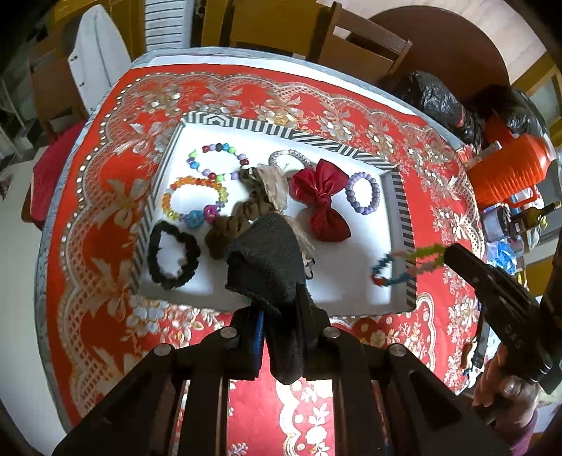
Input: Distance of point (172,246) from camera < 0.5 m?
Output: yes
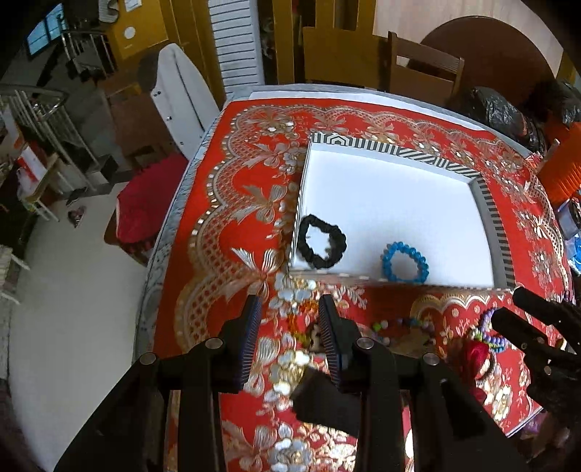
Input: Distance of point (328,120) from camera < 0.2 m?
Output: no
